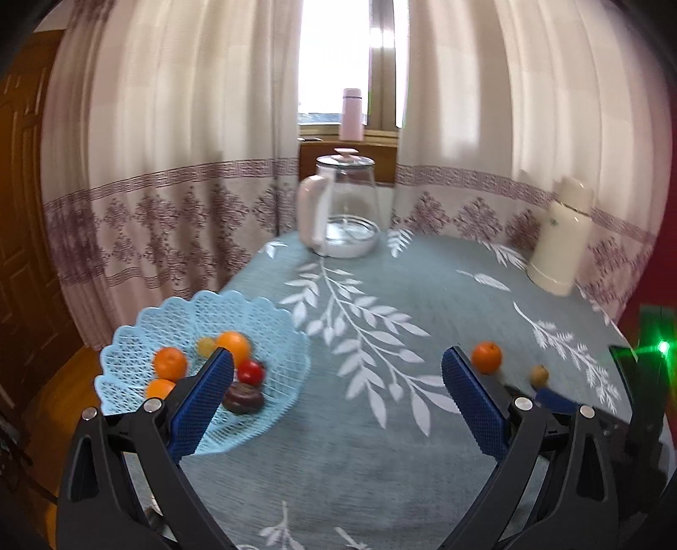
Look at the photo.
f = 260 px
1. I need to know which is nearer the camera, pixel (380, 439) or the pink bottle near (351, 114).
pixel (380, 439)
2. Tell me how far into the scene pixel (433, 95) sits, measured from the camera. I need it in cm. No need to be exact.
50 cm
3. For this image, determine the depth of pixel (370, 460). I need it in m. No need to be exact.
0.18 m
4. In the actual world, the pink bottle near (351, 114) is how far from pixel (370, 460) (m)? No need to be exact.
0.74 m
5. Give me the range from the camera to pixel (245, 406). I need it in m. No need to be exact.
0.19 m
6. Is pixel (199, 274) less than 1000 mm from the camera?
yes
